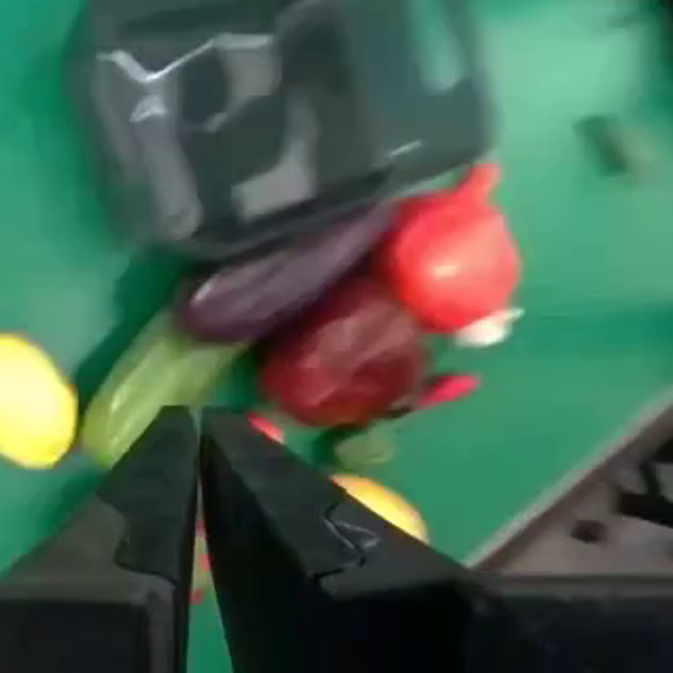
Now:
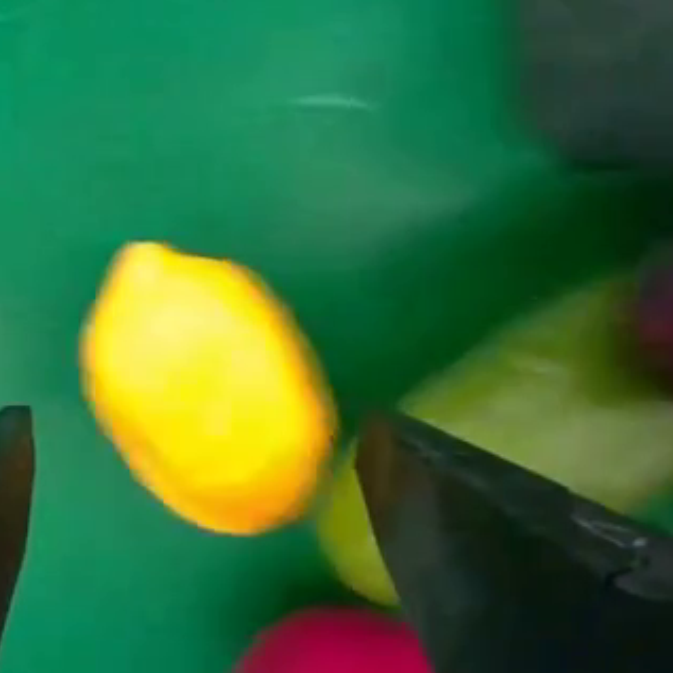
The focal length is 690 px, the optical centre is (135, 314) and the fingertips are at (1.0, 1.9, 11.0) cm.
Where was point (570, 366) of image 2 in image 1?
[167, 339]
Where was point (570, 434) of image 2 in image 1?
[173, 370]
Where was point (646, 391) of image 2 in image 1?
[199, 341]
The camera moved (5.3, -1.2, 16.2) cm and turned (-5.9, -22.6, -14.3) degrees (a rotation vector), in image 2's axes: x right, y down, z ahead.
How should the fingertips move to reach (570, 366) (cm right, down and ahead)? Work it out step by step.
In image 1: (167, 339)
Lens distortion: small
Without the rotation = (167, 339) rotated by (5.9, 22.6, 14.3) degrees = (459, 311)
Shift in x = 459 - 570 = -111 px
Pixels from centre = 459 - 135 = 324 px
Depth = (focal length * move right - pixels from centre * move ahead) / shift = (690 * 5.3 - 324 * 16.2) / (-111) = (3657 - 5248.8) / (-111) = -1591.8 / (-111) = 14.3 cm
Right of the camera = (x - centre x) * depth / focal length = (570 - 135) * 14.3 / 690 = 9.0 cm
Down from the camera = (y - centre y) * depth / focal length = (366 - 314) * 14.3 / 690 = 1.1 cm
Offset = (right, down, depth) - fingertips = (9.0, 1.1, 14.3) - (1.0, 1.9, 11.0) = (8.0, -0.8, 3.3) cm
If I closed now, would that point be between the fingertips? no
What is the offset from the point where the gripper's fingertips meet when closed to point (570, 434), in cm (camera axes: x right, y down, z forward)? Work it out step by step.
In image 1: (173, 370)
Lens distortion: small
Without the rotation = (173, 370) rotated by (5.9, 22.6, 14.3) degrees = (456, 346)
Shift in x = 456 - 570 = -114 px
Pixels from centre = 456 - 135 = 321 px
Depth = (focal length * move right - pixels from centre * move ahead) / shift = (690 * 5.3 - 321 * 16.2) / (-114) = (3657 - 5200.2) / (-114) = -1543.2 / (-114) = 13.5 cm
Right of the camera = (x - centre x) * depth / focal length = (570 - 135) * 13.5 / 690 = 8.5 cm
Down from the camera = (y - centre y) * depth / focal length = (434 - 314) * 13.5 / 690 = 2.3 cm
Offset = (right, down, depth) - fingertips = (8.5, 2.3, 13.5) - (1.0, 1.9, 11.0) = (7.5, 0.4, 2.5) cm
If I closed now, would that point be between the fingertips? no
